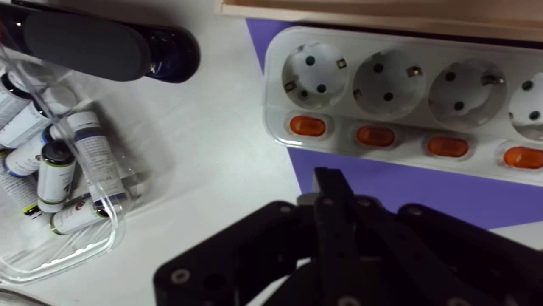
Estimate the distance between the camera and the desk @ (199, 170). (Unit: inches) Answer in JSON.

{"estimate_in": 10.5}

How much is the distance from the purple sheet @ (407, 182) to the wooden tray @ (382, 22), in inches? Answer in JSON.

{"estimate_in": 4.7}

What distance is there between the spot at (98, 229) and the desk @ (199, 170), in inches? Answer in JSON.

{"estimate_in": 4.5}

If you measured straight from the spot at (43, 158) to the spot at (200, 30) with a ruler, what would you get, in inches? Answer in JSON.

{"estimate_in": 6.2}

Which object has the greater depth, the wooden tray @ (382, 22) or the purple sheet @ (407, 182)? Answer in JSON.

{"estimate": "purple sheet"}

